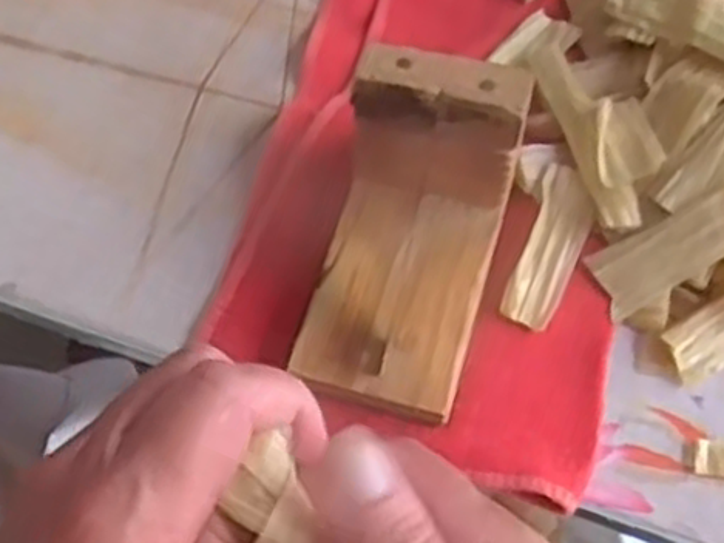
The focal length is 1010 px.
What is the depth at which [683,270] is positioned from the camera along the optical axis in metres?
0.387

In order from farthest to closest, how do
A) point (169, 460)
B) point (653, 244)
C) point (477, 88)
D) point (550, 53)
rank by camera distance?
point (550, 53) → point (653, 244) → point (477, 88) → point (169, 460)

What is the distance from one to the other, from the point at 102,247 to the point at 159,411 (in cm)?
19.3

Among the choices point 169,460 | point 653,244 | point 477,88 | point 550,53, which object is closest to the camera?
point 169,460

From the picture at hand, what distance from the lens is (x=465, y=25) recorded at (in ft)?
1.499

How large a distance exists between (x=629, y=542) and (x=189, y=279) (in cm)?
25.8

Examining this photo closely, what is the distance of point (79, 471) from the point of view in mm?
235

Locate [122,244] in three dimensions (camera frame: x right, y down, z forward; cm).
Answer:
(-9.9, -1.1, 41.5)

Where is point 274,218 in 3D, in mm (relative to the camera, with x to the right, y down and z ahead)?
(-36, -22, 411)

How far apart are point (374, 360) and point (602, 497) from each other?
0.094 metres

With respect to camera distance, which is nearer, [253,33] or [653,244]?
[653,244]

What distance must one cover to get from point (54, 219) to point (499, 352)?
0.193m

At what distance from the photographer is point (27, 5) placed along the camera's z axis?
1.588 ft

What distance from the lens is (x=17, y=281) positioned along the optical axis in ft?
1.341

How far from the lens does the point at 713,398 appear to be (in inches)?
14.93

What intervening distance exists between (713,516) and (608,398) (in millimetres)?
54

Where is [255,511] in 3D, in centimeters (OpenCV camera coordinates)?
(-2.5, 5.6, 23.6)

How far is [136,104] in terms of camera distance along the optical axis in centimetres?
45.1

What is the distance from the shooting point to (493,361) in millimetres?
384

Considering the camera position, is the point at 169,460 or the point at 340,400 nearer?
the point at 169,460

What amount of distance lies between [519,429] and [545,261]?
0.068 metres

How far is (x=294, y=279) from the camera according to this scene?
15.49 inches
